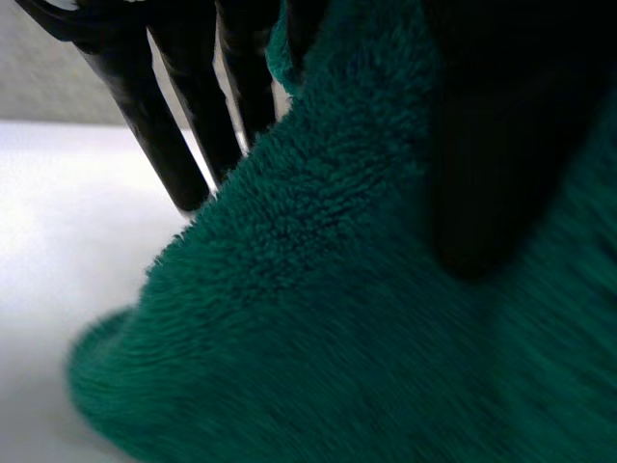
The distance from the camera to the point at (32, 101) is 21 inches.
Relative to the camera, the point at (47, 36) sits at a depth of 21 inches.
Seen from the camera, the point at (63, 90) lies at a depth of 22 inches.
